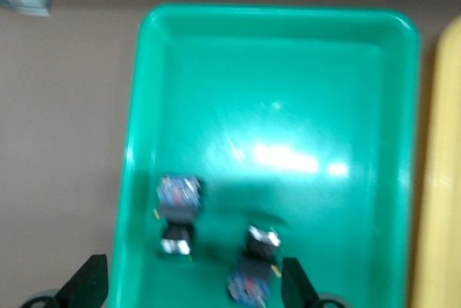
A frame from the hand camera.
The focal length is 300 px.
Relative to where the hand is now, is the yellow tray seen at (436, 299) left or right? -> right
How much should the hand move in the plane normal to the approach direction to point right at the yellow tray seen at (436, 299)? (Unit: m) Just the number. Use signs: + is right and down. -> 0.204, 0.076
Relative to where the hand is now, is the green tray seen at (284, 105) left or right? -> right
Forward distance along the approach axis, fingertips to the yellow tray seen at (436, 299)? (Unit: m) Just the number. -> 0.085
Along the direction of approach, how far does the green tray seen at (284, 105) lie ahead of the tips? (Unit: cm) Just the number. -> 13.3
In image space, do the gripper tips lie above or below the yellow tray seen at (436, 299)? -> above
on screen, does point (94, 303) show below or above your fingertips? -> below
